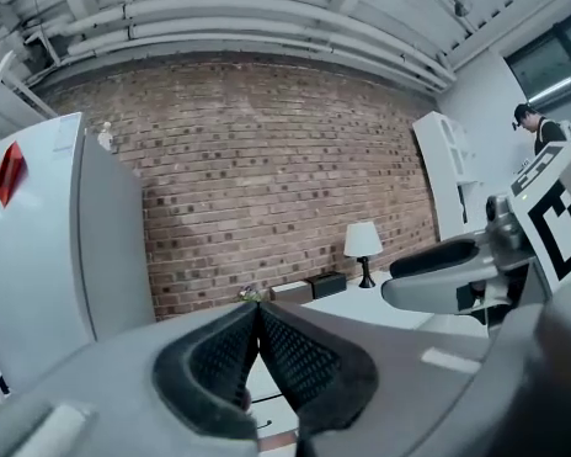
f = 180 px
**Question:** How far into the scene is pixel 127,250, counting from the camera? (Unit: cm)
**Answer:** Depth: 58.0 centimeters.

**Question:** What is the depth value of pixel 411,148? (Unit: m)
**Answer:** That's 1.585 meters.

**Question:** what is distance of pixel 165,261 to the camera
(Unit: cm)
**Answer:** Estimated at 86.5 centimeters.

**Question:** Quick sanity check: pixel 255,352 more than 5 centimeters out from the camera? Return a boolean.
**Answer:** True

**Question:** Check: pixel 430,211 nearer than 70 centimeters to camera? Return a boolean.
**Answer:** False

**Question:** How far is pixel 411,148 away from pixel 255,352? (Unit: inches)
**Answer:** Around 83.2 inches, point to point.

